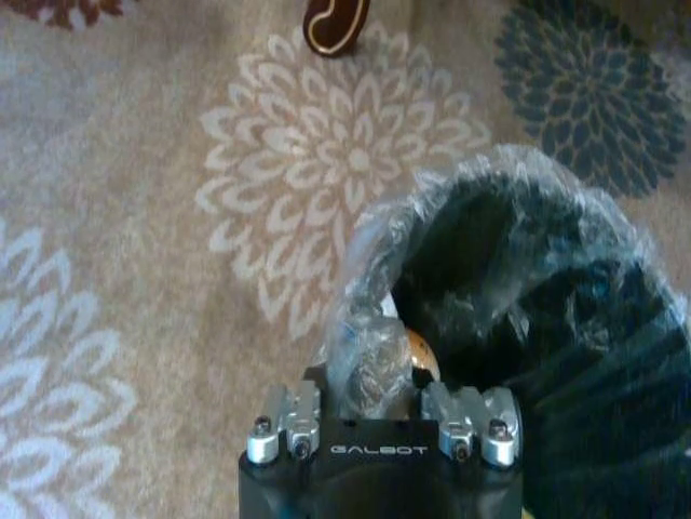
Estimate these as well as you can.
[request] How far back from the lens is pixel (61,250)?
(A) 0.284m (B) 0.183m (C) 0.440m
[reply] C
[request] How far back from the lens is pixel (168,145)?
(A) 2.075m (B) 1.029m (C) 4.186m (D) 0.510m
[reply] D
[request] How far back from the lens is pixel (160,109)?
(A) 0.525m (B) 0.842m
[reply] A
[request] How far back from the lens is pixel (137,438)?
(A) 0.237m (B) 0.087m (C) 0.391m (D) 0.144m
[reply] C
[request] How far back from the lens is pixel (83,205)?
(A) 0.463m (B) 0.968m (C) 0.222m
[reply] A
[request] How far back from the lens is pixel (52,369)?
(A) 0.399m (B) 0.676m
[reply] A
